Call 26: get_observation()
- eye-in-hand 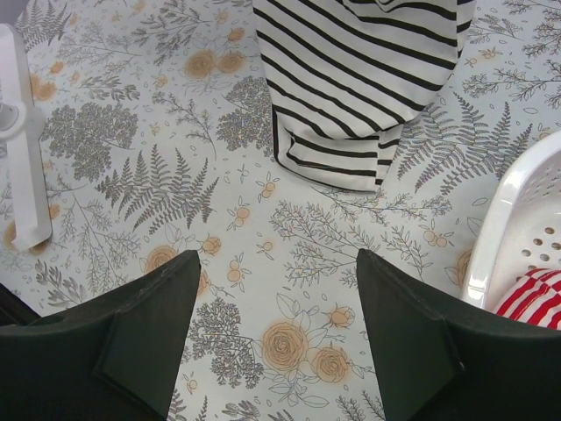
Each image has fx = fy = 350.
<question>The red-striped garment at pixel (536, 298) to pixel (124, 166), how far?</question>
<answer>A string stretched from the red-striped garment at pixel (536, 298) to pixel (124, 166) would measure 40.5cm.</answer>
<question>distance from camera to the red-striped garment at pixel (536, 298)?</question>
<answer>The camera sees the red-striped garment at pixel (536, 298) at a depth of 22.2cm.</answer>
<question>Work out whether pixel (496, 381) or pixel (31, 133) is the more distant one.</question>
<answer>Comparing pixel (31, 133) and pixel (496, 381), the more distant object is pixel (31, 133).</answer>
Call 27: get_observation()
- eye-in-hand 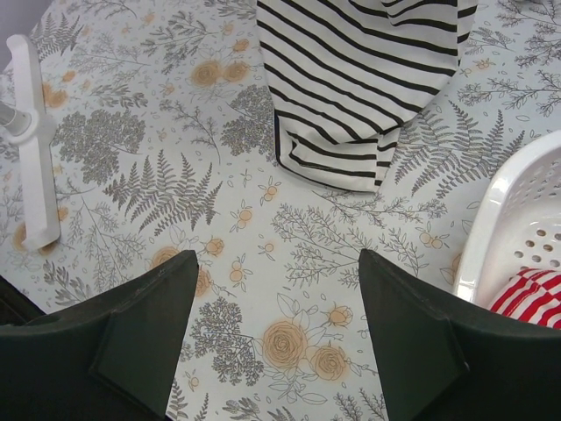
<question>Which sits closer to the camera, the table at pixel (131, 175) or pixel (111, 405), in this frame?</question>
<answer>Depth-wise, of the table at pixel (131, 175) and pixel (111, 405), the nearer is pixel (111, 405).</answer>
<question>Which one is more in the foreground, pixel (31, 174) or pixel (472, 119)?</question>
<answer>For pixel (31, 174) versus pixel (472, 119), closer to the camera is pixel (472, 119).</answer>
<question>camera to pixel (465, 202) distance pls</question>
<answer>From the viewpoint of this photo, pixel (465, 202) is 29.5cm away.</answer>
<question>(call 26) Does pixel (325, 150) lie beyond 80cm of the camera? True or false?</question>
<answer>false</answer>
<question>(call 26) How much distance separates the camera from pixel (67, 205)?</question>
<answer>Pixel (67, 205) sits 40.5cm from the camera.</answer>
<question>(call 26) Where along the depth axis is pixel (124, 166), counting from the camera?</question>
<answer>The camera depth at pixel (124, 166) is 39.7cm.</answer>
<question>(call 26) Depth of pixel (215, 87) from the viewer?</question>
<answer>Along the camera's viewing axis, pixel (215, 87) is 39.2cm out.</answer>
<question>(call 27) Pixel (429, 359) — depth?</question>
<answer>In camera coordinates, pixel (429, 359) has a depth of 8.0cm.</answer>
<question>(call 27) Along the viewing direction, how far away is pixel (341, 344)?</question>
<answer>Seen from the camera, pixel (341, 344) lies at a depth of 28.9cm.</answer>
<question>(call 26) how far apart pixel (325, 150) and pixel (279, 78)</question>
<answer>A string stretched from pixel (325, 150) to pixel (279, 78) would measure 10.3cm.</answer>
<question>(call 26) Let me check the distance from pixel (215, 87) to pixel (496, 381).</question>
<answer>As the crow flies, pixel (215, 87) to pixel (496, 381) is 39.4cm.</answer>
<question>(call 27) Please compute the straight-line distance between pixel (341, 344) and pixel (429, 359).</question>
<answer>The distance from pixel (341, 344) to pixel (429, 359) is 22.3cm.</answer>
